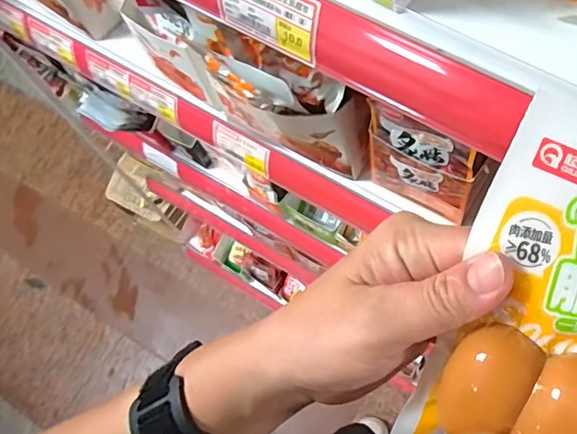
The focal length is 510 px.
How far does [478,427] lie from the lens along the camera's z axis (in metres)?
0.175

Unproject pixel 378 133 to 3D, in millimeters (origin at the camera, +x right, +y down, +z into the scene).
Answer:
(79, -70, 436)

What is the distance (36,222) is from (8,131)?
36.4 cm

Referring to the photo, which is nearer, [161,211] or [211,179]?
[211,179]

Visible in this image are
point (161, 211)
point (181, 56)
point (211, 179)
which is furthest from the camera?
point (161, 211)

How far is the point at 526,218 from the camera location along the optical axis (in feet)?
0.546

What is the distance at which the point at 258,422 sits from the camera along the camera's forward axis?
25.3 centimetres

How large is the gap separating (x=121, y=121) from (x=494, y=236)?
2.292ft

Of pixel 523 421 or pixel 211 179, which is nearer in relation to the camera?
pixel 523 421

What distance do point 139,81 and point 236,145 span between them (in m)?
0.141

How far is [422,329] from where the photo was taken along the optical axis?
0.593 ft

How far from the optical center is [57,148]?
5.670ft

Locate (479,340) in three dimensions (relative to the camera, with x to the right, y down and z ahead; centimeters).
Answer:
(7.1, 4.6, 17.7)

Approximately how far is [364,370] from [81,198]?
5.254 ft

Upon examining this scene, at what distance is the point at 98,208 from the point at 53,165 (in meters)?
0.218

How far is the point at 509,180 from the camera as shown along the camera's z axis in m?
0.169

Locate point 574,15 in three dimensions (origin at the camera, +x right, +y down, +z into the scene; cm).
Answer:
(15.1, -10.7, 25.5)

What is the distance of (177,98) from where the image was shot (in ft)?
1.978

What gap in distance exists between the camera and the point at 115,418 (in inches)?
10.82

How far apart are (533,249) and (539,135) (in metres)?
0.039

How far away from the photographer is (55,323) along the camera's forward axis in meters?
1.515

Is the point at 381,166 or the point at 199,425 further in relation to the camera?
the point at 381,166

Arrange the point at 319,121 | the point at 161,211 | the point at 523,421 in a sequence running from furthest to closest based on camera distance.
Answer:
the point at 161,211
the point at 319,121
the point at 523,421
